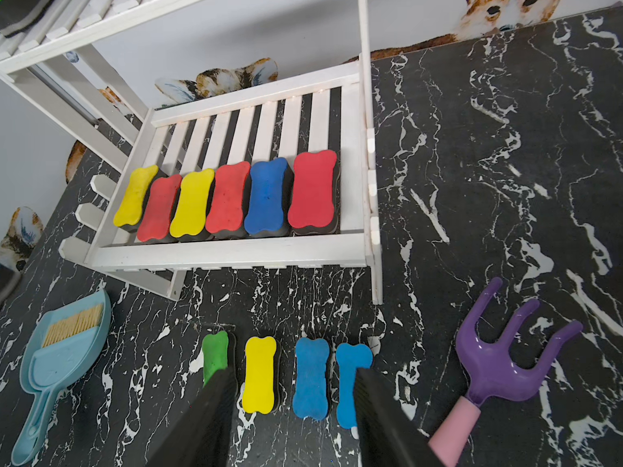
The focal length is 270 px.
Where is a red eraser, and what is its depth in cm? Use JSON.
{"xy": [161, 207], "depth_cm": 27.3}
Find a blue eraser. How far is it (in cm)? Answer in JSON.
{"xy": [312, 350], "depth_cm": 29.8}
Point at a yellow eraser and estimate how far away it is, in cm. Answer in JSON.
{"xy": [261, 347], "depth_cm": 31.7}
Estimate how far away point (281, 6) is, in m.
0.47
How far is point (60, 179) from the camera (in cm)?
69.6
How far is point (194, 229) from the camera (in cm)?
25.0
